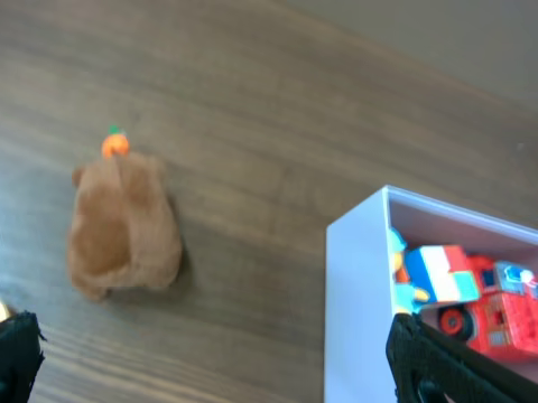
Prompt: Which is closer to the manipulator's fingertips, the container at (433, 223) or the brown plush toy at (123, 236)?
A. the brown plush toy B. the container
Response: A

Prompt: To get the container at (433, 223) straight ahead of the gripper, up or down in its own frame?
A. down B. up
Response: A

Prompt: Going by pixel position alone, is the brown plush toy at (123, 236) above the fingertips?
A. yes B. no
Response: A

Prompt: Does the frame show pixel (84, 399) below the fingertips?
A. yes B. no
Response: A

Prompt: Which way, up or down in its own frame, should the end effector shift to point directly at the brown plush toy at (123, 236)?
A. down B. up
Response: A

